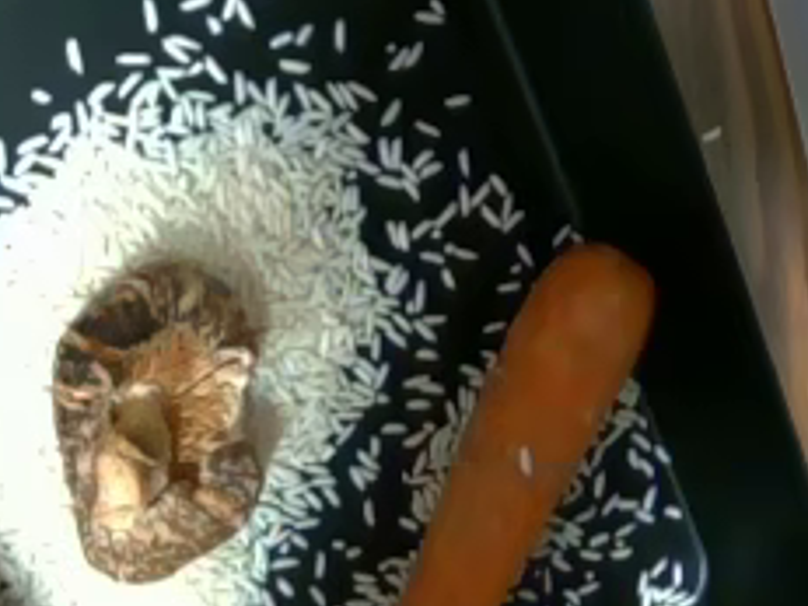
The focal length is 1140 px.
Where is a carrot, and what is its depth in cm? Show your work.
Pixel: (557, 373)
Edge pixels: (447, 493), (538, 539)
Size in pixels = √((538 − 447)² + (539 − 493)²) = 102 px
True size ≈ 2.3 cm
Depth = focal length × true size ÷ size in pixels = 1140 × 2.3 ÷ 102 = 25.7 cm
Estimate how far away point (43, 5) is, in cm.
22.8
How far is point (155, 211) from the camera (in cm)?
24.2
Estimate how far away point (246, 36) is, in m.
0.242
